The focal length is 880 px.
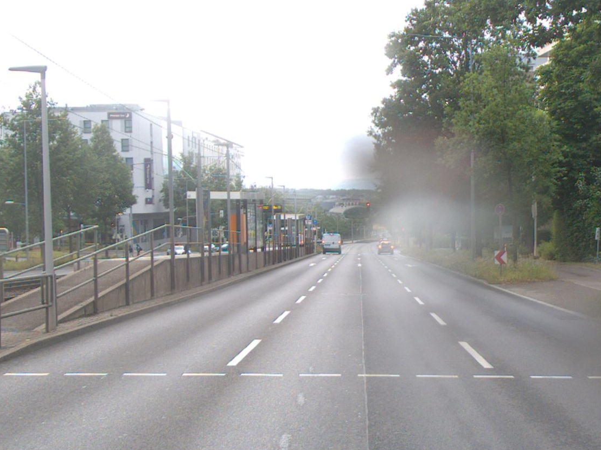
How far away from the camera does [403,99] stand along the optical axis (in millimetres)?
44764

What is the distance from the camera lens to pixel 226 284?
30.5 m

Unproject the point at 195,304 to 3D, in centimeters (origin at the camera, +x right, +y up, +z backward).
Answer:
(-265, -192, -2259)

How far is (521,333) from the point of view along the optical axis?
15242mm

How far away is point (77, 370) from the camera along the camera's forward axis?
11.1 m

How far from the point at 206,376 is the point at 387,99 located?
115ft

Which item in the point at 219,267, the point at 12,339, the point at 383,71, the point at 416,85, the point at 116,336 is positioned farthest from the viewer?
the point at 383,71

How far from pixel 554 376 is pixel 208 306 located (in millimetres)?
12577

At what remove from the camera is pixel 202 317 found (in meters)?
18.7

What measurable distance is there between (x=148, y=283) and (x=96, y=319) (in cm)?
540

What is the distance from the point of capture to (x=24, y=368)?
11185 millimetres

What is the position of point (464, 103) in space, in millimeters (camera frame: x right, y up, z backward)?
(7102, 5034, -37688)

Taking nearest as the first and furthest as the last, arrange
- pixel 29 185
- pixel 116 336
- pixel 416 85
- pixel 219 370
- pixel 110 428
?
1. pixel 110 428
2. pixel 219 370
3. pixel 116 336
4. pixel 416 85
5. pixel 29 185

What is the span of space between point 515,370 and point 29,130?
67.4 m

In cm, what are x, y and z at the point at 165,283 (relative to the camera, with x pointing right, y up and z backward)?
(-360, -151, -2387)

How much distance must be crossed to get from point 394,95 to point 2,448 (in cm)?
4451

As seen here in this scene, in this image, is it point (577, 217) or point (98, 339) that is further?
point (577, 217)

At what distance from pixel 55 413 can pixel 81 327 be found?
7137mm

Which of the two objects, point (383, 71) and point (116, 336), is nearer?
point (116, 336)

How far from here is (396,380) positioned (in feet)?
32.7

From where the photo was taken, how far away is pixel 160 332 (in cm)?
1532

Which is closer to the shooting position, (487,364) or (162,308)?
(487,364)

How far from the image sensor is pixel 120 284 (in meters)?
20.1
